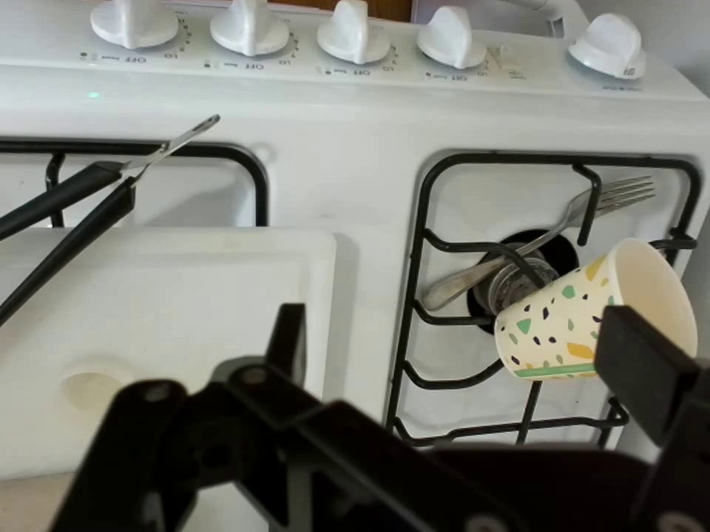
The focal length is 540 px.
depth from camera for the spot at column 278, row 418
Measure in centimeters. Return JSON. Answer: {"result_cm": 9.8}
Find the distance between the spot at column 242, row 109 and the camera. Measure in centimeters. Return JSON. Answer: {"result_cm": 31.6}
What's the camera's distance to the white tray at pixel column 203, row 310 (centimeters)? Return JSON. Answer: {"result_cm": 32.2}
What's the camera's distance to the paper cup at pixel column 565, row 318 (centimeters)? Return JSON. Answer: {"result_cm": 35.8}
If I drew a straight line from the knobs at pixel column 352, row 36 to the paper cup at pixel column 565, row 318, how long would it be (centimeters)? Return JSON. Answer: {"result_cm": 22.8}
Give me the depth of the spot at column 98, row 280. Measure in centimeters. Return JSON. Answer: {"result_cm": 29.7}
